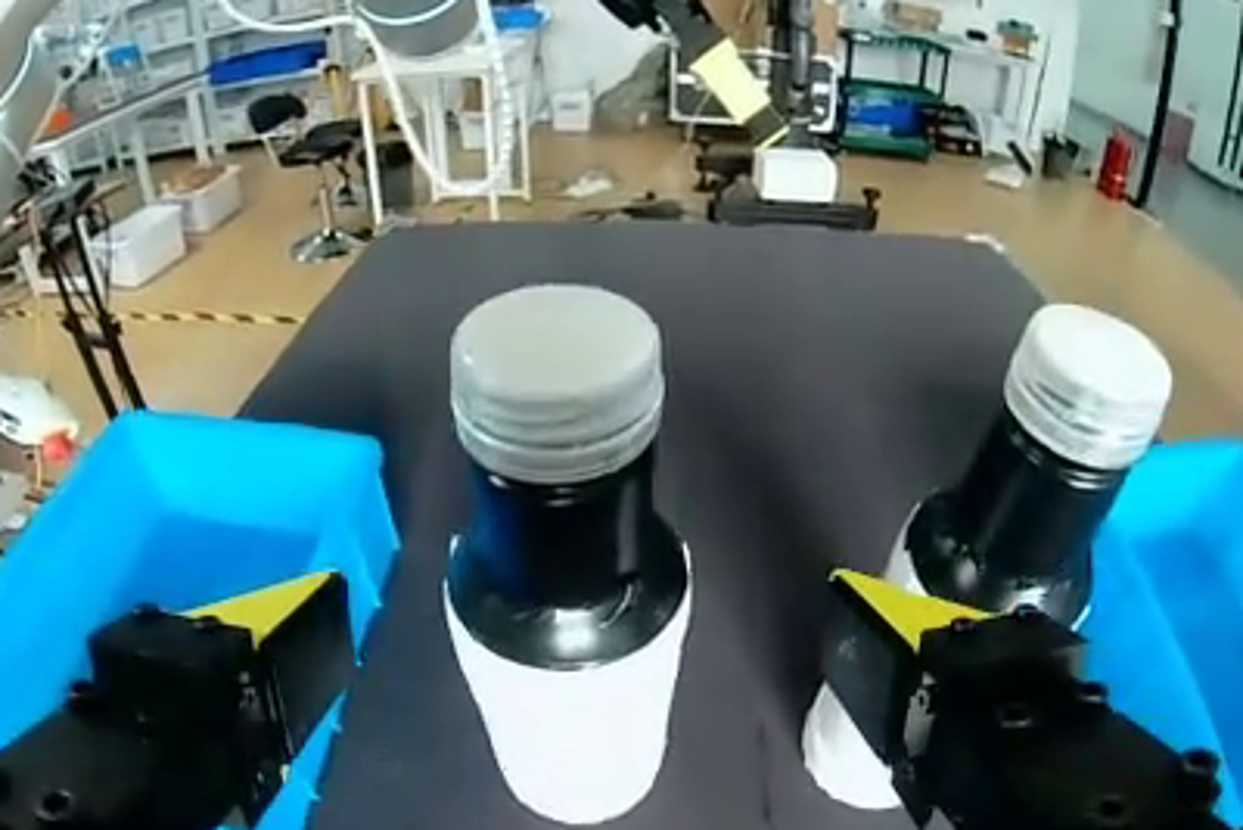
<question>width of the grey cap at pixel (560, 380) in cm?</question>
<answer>The grey cap at pixel (560, 380) has a width of 3.7 cm.</answer>
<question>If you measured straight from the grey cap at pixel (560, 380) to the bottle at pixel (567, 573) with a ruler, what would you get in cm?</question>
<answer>The segment joining the grey cap at pixel (560, 380) and the bottle at pixel (567, 573) has a length of 4.4 cm.</answer>
